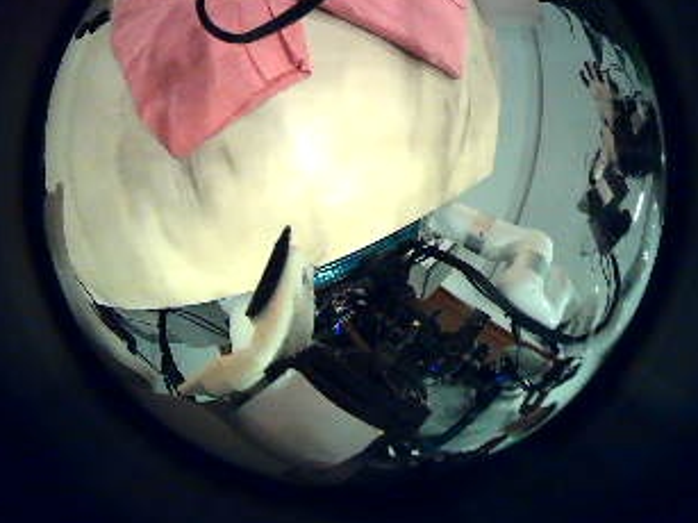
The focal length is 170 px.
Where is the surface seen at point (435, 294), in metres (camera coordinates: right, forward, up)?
(0.748, 1.548, -0.349)

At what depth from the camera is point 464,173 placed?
0.346m

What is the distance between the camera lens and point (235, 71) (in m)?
0.059

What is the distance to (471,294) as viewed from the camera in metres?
1.377

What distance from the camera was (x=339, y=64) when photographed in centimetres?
9.0

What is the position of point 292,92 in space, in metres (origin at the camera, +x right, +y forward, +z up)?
(-0.056, 0.096, 0.141)

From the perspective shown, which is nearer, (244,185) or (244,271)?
(244,185)

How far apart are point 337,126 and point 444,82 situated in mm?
230

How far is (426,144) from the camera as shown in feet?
0.712

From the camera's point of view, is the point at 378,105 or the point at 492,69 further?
the point at 492,69

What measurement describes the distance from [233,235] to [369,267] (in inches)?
11.93

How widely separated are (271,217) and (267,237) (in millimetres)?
27

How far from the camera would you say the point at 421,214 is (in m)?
0.326

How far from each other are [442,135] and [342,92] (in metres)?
0.218

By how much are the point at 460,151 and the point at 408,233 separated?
23.3 cm

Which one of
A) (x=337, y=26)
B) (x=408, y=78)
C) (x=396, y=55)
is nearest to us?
(x=337, y=26)

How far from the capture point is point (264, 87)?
3.13 inches

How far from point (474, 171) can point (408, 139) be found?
13.04 inches

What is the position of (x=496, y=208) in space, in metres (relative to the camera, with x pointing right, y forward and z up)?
(0.970, 0.888, 0.231)

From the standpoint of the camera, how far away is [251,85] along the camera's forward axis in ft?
0.239

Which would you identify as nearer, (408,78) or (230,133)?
(230,133)

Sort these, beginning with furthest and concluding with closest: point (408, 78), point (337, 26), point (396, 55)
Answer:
point (408, 78), point (396, 55), point (337, 26)

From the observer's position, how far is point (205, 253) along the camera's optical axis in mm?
166
